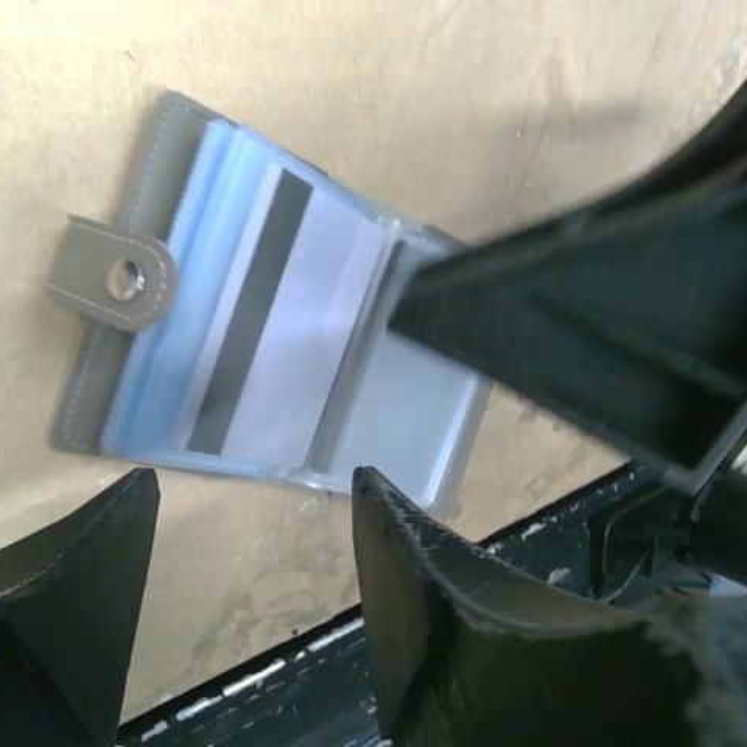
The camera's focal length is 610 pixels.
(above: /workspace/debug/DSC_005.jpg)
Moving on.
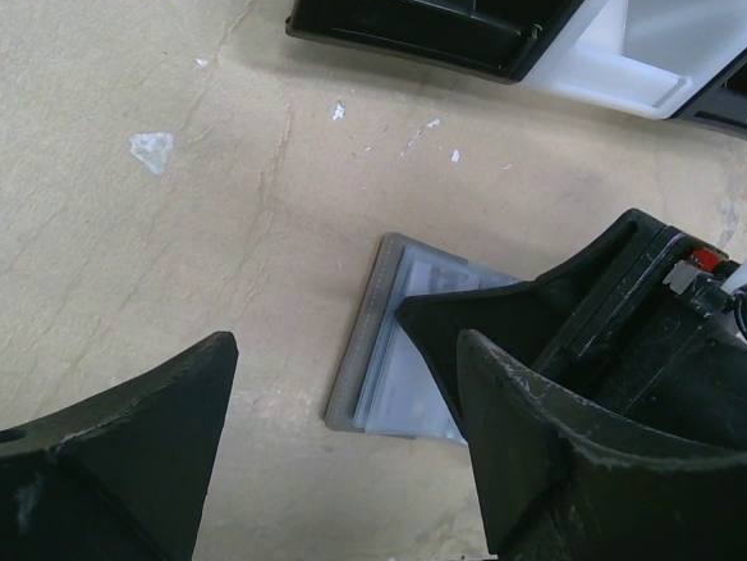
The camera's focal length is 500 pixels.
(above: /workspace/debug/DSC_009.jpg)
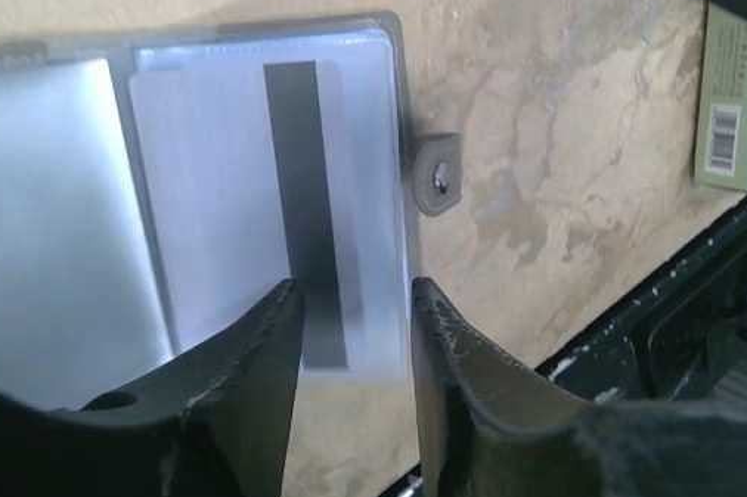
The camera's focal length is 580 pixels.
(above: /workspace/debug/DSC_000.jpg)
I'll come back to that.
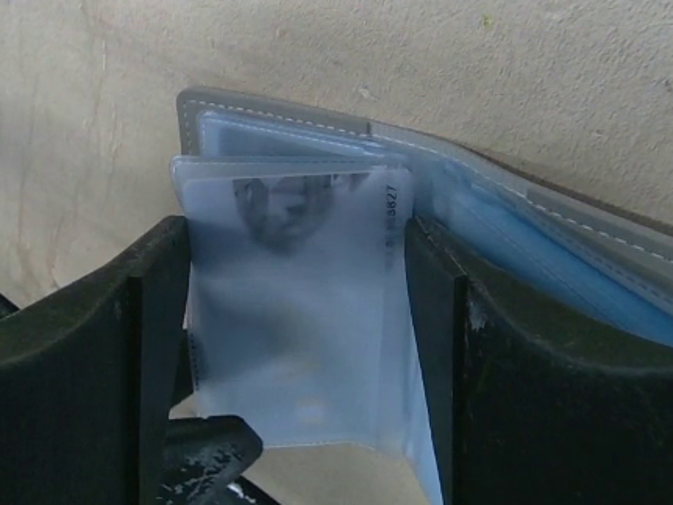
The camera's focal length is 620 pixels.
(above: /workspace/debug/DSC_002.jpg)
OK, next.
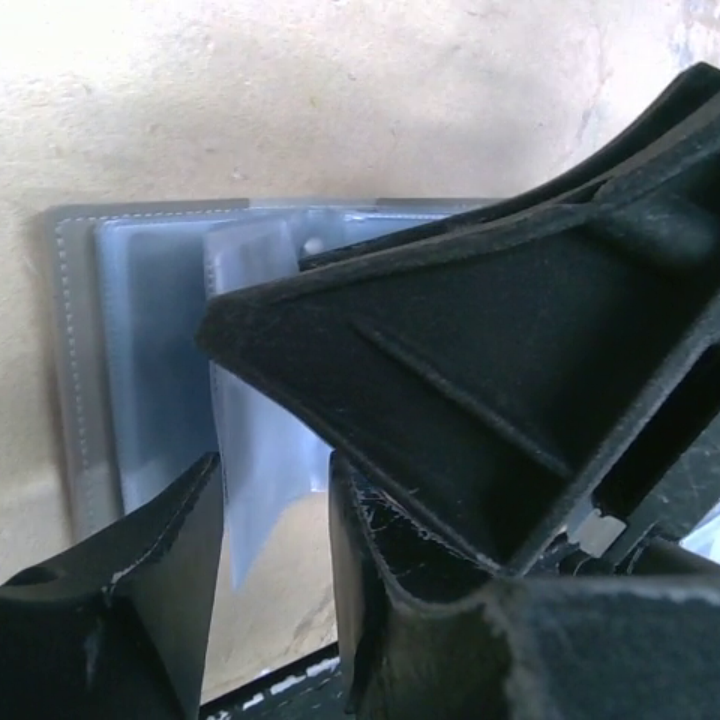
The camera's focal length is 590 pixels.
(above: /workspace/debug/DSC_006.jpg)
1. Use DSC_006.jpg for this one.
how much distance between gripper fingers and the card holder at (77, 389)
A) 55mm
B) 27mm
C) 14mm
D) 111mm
A
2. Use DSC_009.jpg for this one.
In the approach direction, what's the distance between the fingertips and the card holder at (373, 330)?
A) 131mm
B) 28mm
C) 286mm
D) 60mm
D
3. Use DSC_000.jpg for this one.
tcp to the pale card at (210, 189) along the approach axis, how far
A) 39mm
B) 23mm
B
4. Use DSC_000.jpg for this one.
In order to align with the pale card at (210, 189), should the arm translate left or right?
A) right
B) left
B
